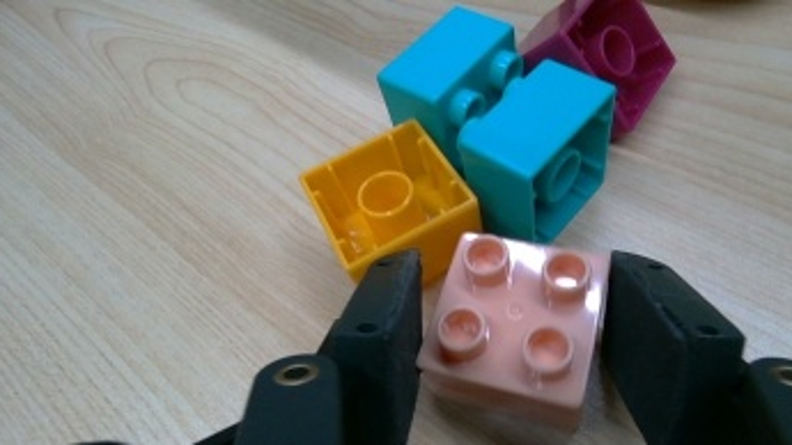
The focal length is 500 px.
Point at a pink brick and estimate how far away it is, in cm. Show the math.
Pixel: (510, 338)
Endpoints: (494, 409), (529, 243)
Size in pixels = √((529 - 494)² + (409 - 243)²) = 170 px
True size ≈ 2.9 cm
Distance = focal length × true size / size in pixels = 500 × 2.9 / 170 = 8.5 cm
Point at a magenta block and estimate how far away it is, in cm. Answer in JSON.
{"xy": [598, 35], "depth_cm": 12.8}
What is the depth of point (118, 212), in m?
0.152
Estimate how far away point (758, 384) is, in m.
0.064
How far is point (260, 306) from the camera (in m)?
0.128
